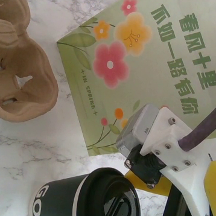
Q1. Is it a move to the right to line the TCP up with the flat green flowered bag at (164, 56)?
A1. yes

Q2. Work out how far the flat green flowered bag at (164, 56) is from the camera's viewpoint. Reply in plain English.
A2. The depth of the flat green flowered bag at (164, 56) is 29.0cm.

